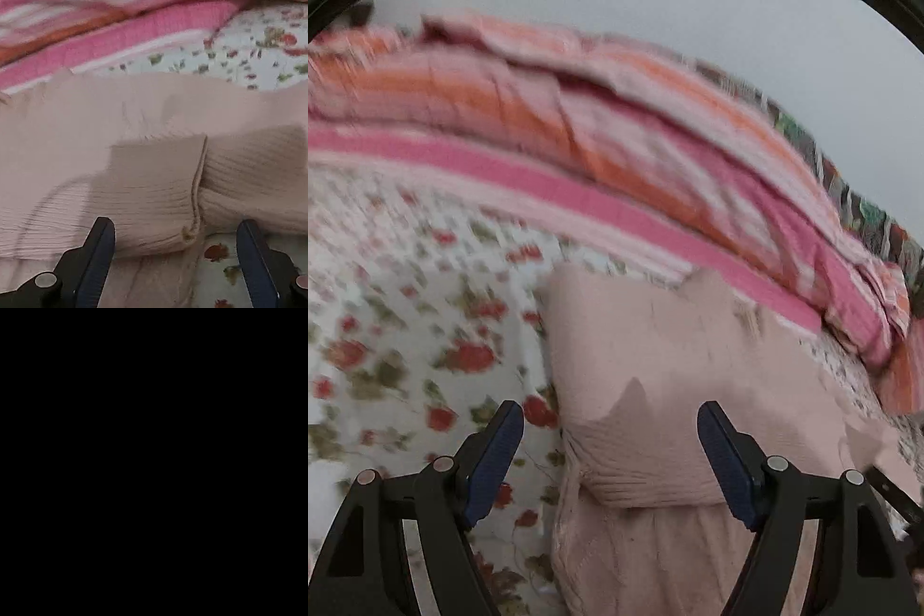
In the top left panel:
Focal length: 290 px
**Question:** Find the distance between the point at (217, 21) and the camera.
**Answer:** The depth is 305 mm.

**Question:** Find the distance between the point at (115, 200) and the camera.
**Answer:** The depth is 152 mm.

**Question:** Find the distance between the point at (304, 248) and the camera.
**Answer:** The depth is 107 mm.

**Question:** Find the distance between the point at (294, 191) and the camera.
**Answer:** The depth is 124 mm.

**Question:** Find the distance between the point at (135, 72) and the camera.
**Answer:** The depth is 276 mm.

**Question:** Find the distance between the point at (11, 264) and the camera.
**Answer:** The depth is 147 mm.

**Question:** What is the distance between the point at (304, 248) and the point at (294, 191), measured point to point?
**Answer:** They're about 28 mm apart.

**Question:** How far away from the viewer does the point at (269, 79) sit?
**Answer:** Roughly 207 mm from the viewpoint.

